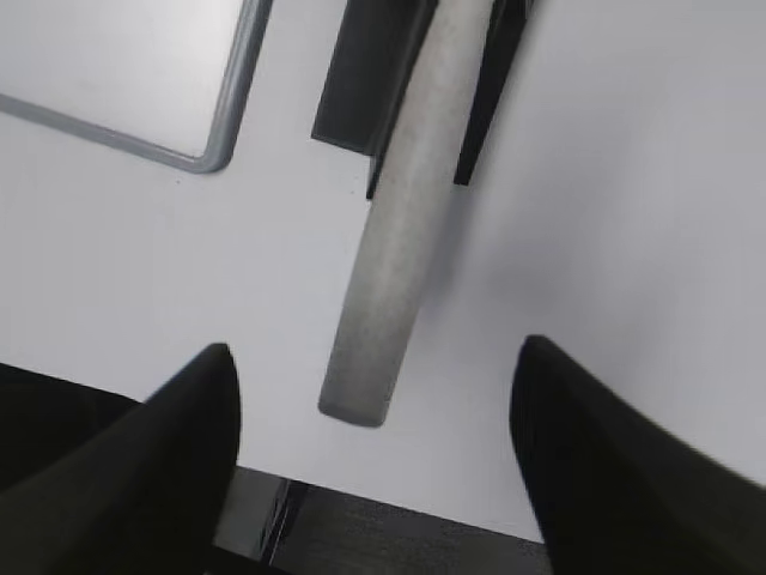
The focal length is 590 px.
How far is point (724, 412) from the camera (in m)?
0.320
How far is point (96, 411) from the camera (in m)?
0.316
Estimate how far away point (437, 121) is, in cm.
13.7
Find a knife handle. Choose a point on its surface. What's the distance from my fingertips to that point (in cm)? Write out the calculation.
Where the fingertips would meet: pixel (379, 388), depth ~ 12.1 cm
Knife handle: pixel (401, 229), depth ~ 14.1 cm
Forward = object depth - fingertip depth = 14.1 - 12.1 = 2.0 cm
Right of the fingertips ~ 0.5 cm
Down from the fingertips ~ -3.4 cm
Total distance = sqrt(forward**2 + right**2 + down**2) = sqrt(2.0**2 + 0.5**2 + (-3.4)**2) = 4.0 cm
